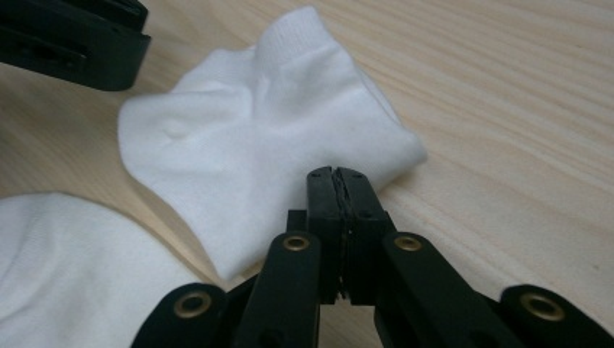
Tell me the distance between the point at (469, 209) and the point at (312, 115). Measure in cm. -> 6.7 cm
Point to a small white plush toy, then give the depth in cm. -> Small white plush toy not visible
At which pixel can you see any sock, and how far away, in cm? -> (267, 122), 10.0 cm
